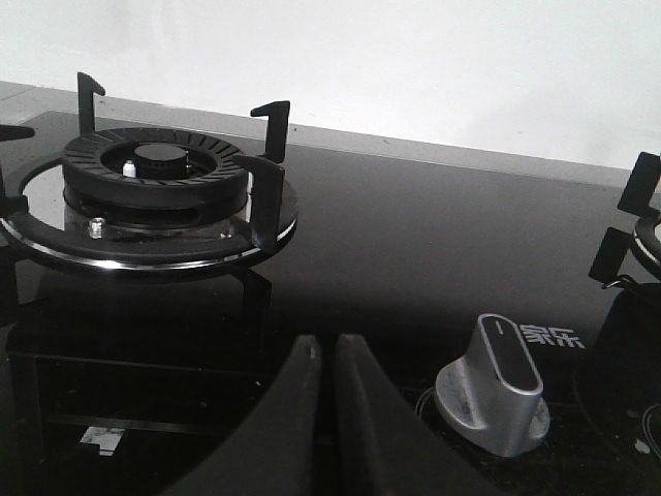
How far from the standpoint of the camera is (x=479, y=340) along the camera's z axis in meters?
0.190

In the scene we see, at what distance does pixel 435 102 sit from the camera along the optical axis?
1.866ft

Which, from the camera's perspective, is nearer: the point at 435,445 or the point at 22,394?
the point at 435,445

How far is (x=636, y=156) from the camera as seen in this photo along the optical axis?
603mm

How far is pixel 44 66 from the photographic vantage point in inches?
21.55

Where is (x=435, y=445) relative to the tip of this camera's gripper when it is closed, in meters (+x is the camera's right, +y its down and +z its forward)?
(0.015, -0.002, -0.044)

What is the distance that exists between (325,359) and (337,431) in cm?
11.8

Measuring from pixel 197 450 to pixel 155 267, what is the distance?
0.113 meters

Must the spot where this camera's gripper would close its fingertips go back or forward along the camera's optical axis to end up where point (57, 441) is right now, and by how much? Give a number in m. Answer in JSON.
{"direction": "forward", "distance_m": 0.052}

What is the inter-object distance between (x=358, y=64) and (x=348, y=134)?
0.246ft

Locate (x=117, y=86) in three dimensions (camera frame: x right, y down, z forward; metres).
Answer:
(-0.233, -0.154, 0.559)

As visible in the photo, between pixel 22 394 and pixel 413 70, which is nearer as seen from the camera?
pixel 22 394

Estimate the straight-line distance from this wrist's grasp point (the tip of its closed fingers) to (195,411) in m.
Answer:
0.092

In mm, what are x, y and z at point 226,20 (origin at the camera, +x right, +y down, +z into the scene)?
(-107, -213, 527)

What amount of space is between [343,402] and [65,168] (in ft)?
0.860

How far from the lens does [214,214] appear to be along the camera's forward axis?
30.3 cm

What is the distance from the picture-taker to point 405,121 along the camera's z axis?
57.7 cm

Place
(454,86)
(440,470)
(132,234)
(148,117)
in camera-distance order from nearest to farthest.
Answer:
(440,470) < (132,234) < (148,117) < (454,86)

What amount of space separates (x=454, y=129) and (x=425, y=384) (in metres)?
0.422

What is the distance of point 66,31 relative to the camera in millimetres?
532

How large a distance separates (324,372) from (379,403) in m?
0.134

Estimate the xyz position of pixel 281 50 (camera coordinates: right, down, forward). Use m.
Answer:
(-0.052, -0.187, 0.540)

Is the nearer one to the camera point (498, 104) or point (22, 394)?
point (22, 394)

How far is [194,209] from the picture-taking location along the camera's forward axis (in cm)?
29.4

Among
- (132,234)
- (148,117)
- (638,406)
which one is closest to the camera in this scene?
(638,406)

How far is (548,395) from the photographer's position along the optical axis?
22.0cm

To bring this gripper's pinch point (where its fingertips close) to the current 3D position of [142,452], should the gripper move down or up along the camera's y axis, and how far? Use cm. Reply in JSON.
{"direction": "down", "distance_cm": 4.1}
